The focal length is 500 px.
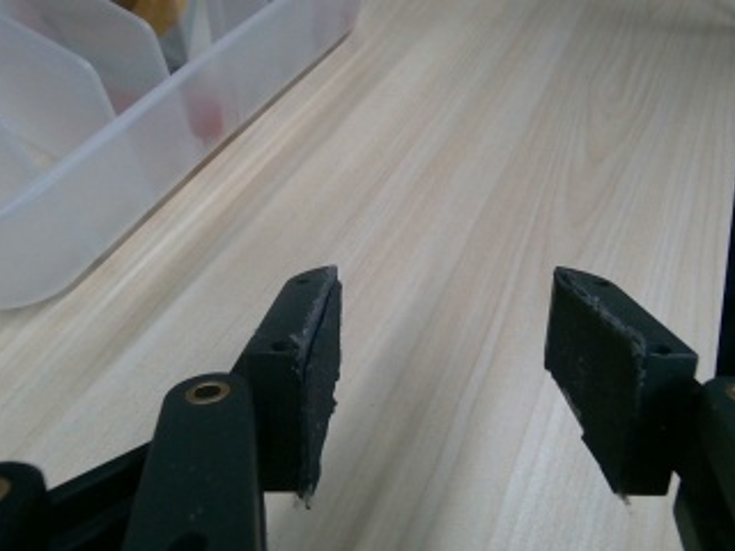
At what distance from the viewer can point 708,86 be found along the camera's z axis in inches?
10.68

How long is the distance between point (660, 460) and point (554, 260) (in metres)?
0.136

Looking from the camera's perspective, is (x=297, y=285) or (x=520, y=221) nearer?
(x=297, y=285)

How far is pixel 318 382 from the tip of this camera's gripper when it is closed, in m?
0.041

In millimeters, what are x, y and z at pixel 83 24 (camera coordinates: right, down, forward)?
(-91, -81, 167)

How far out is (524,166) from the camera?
225 millimetres

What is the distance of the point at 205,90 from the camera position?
171 mm

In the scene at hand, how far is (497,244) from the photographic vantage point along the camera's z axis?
0.201 m

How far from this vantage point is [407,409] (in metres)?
0.164

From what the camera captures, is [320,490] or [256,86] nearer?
[320,490]

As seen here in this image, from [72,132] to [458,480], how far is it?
0.173 m

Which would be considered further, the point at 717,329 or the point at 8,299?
the point at 717,329

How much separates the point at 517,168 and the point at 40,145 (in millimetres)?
197

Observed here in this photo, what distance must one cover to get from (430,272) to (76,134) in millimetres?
133

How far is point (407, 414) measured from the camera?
0.163 m

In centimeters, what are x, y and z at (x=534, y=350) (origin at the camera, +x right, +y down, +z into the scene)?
(6.1, 2.7, 17.9)

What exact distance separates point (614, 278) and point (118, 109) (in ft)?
0.679

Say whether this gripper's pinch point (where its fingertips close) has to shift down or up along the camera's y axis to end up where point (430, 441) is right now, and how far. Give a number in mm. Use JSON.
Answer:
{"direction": "down", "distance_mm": 46}

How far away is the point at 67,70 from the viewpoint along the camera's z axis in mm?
147

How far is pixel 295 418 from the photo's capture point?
75 mm

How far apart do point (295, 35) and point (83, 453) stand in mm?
167

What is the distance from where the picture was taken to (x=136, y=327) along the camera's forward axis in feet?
0.558

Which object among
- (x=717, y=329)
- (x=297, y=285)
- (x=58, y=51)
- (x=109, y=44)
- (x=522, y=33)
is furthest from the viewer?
(x=522, y=33)

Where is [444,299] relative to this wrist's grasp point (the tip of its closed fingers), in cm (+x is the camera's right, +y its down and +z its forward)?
(1.2, 0.2, 7.4)

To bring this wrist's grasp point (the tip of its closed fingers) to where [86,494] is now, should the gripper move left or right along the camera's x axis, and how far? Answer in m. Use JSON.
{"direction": "left", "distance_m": 0.052}

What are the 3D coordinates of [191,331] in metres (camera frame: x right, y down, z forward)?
(-0.058, 0.019, 0.171)

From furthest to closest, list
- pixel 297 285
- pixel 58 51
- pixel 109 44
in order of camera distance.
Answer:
pixel 109 44 > pixel 58 51 > pixel 297 285
